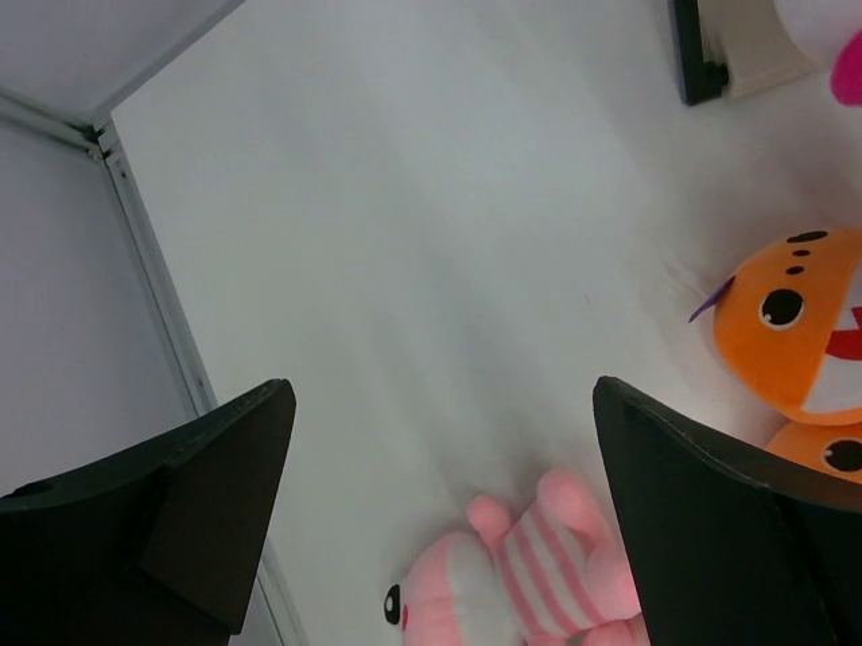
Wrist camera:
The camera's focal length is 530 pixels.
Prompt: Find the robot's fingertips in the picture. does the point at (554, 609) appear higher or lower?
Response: lower

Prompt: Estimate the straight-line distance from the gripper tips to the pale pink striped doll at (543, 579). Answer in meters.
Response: 0.245

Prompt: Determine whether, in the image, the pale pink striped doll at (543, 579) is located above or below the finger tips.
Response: below

